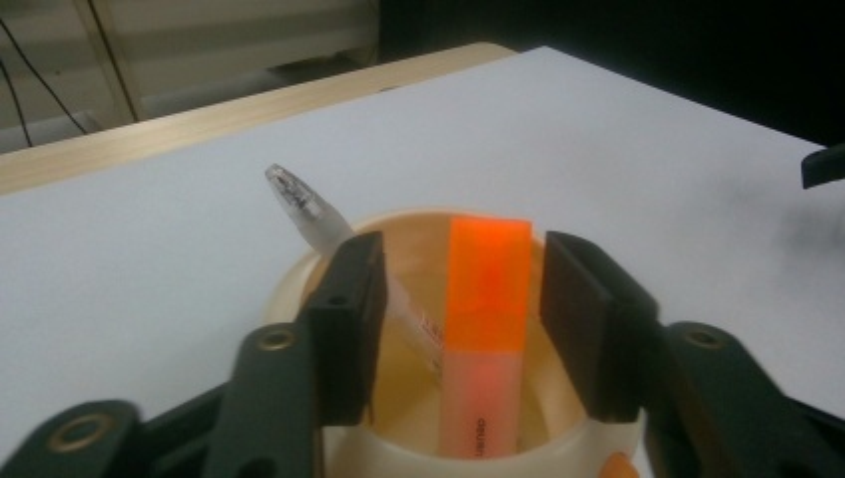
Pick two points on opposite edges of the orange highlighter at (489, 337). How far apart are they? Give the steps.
Real span ≈ 2.2 cm
Opposite edges: (444, 335), (525, 340)
Apparent span = √((525 − 444)² + (340 − 335)²) = 81 px
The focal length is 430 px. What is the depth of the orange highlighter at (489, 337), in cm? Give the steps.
Distance = focal length × real span / apparent span = 430 × 2.2 / 81 = 11.7 cm
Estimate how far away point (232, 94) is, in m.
1.591
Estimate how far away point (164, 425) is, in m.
0.061
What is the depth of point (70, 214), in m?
0.265
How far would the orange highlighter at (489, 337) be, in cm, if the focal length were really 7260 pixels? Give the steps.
Distance = focal length × real span / apparent span = 7260 × 2.2 / 81 = 197.2 cm
